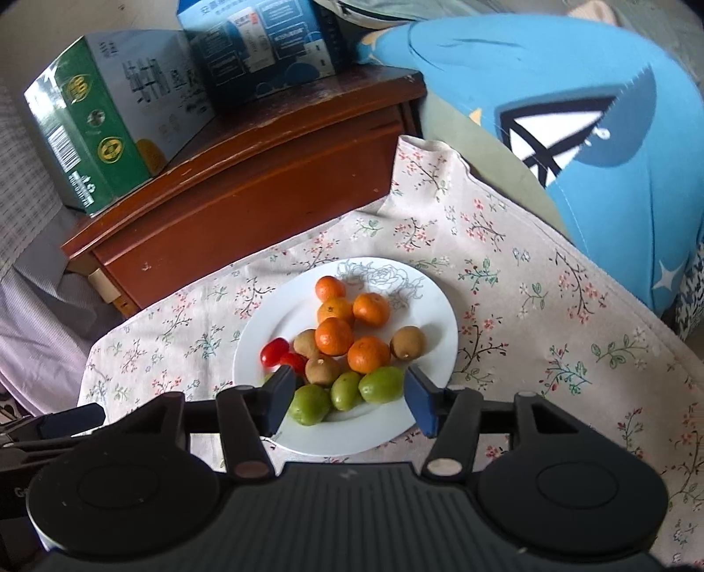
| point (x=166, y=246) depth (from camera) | 37.0 cm |
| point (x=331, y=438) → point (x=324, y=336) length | 8.1 cm |
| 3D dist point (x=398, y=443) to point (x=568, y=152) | 22.7 cm |
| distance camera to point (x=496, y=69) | 17.6 cm |
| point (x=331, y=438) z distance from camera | 22.9 cm |
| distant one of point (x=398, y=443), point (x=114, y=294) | point (x=114, y=294) |
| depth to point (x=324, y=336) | 26.1 cm |
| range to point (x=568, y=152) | 15.2 cm |
